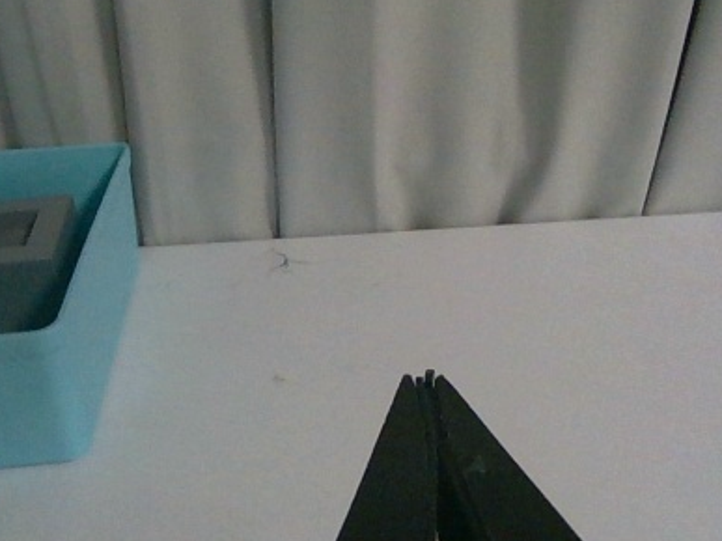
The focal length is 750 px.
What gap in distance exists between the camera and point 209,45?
540mm

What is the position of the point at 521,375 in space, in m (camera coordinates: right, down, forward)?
(0.107, 0.070, 0.508)

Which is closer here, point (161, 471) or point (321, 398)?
point (161, 471)

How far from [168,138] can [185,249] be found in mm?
104

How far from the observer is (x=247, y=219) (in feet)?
2.10

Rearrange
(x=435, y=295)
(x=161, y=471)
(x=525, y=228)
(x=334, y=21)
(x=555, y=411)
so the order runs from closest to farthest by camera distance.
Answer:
1. (x=161, y=471)
2. (x=555, y=411)
3. (x=334, y=21)
4. (x=435, y=295)
5. (x=525, y=228)

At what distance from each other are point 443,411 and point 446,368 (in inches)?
16.88

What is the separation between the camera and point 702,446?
45.9cm

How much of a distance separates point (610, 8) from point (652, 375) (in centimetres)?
26.5

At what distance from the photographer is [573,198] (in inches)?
25.88

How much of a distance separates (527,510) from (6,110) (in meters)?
0.59

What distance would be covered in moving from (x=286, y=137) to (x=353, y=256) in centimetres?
11.5

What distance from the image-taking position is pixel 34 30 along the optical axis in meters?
0.51

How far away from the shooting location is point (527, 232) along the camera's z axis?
657 millimetres

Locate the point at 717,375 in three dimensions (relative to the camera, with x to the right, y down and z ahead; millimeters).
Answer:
(238, 70, 509)

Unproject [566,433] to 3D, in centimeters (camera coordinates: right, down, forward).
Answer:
(12.5, 9.9, 46.6)

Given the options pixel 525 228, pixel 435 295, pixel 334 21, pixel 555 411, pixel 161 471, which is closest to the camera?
pixel 161 471

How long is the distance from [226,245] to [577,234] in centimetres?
30.5

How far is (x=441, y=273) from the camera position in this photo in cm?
60.5

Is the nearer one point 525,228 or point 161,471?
point 161,471

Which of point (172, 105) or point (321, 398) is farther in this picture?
point (172, 105)

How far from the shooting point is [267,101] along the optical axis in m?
0.58

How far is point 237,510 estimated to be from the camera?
417mm
